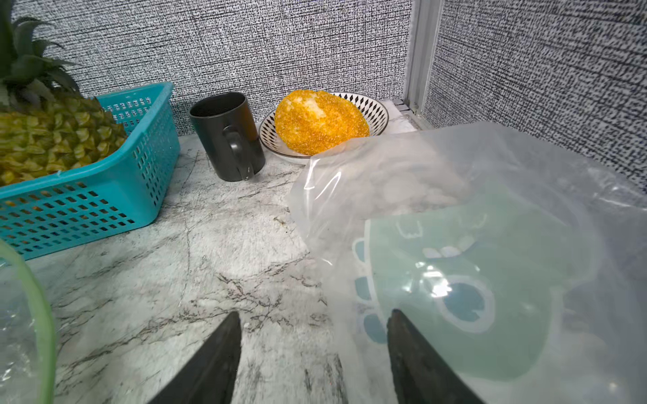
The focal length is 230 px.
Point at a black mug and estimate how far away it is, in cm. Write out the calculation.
Pixel: (232, 111)
Edges: (203, 146), (256, 129)
Size in the image = sqrt((256 - 203)^2 + (146 - 129)^2) = 56 px
True size: about 7.6 cm
Distance from the camera = focal length * true size / size in the image = 230 * 7.6 / 56 = 31.2 cm
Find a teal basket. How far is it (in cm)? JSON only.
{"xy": [66, 209], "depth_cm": 24.4}
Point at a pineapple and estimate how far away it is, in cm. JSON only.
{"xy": [59, 132], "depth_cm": 22.4}
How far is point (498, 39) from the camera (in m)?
0.31
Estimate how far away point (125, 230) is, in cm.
29.5
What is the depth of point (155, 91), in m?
0.39
